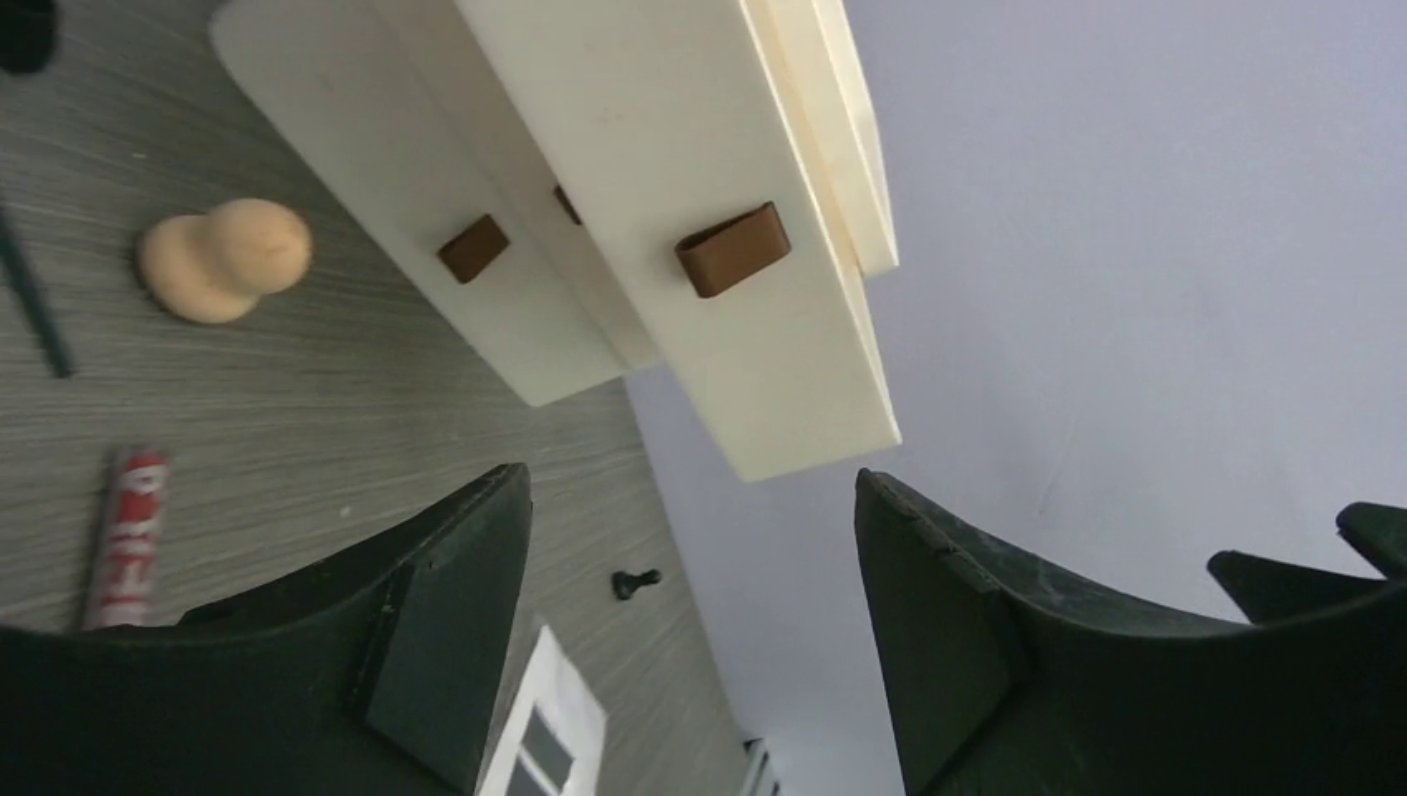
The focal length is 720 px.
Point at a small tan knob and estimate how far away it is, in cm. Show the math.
Location: (221, 257)
Endpoints: (214, 211), (242, 313)
Apparent span = sqrt((242 - 214)**2 + (313 - 211)**2) = 106 px
Actual span ~ 3.6 cm
Distance = focal length * actual span / apparent span = 720 * 3.6 / 106 = 24.5 cm
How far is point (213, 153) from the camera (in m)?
0.29
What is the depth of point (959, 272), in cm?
63.6
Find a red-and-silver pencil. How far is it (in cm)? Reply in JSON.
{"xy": [125, 572], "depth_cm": 20.2}
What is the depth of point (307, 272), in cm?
32.5
